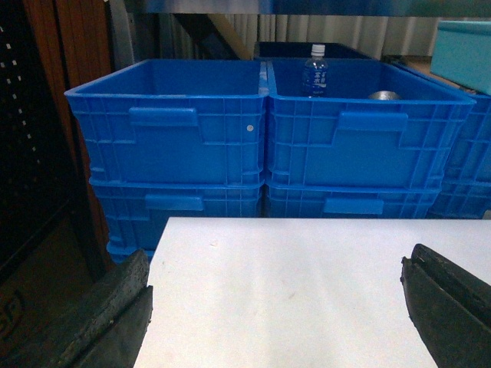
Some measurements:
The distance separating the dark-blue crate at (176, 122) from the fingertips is 40.5 cm.
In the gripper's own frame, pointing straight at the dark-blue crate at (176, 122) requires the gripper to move down.
